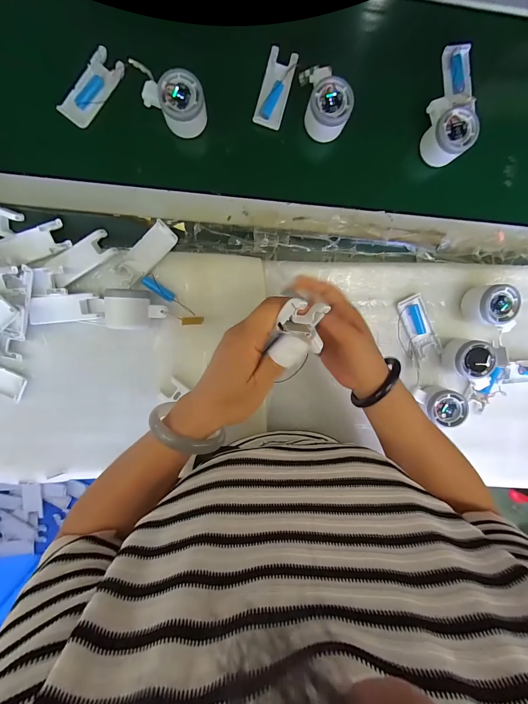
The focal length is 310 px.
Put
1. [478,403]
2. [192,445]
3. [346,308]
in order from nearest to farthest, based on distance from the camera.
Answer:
[192,445] → [346,308] → [478,403]

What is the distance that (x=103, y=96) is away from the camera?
0.436 meters

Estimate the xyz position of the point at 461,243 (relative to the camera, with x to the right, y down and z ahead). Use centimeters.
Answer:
(31.1, -17.1, 48.5)

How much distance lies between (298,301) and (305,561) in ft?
0.600

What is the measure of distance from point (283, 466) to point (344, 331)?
0.487ft

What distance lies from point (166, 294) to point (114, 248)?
106mm

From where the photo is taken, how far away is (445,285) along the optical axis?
19.62 inches

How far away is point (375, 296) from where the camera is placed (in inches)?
19.32

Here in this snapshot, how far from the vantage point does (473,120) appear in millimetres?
430

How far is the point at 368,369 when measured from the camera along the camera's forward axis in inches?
12.94

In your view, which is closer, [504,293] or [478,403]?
[504,293]

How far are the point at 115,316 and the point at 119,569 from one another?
0.316 m

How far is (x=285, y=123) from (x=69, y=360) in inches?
20.22

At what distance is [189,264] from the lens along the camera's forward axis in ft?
1.492

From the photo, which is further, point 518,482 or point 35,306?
point 518,482

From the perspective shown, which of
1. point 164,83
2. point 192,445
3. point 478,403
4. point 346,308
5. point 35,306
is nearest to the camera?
point 192,445

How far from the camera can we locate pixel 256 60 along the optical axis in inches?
18.46

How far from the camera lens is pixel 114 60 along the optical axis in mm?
432

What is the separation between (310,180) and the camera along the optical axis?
1.823 feet

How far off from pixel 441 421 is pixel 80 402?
0.566 meters

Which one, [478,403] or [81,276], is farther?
[478,403]

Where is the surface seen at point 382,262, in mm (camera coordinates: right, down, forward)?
(188, -141, 488)

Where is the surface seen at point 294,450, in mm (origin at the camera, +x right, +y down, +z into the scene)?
(31, 100, 311)
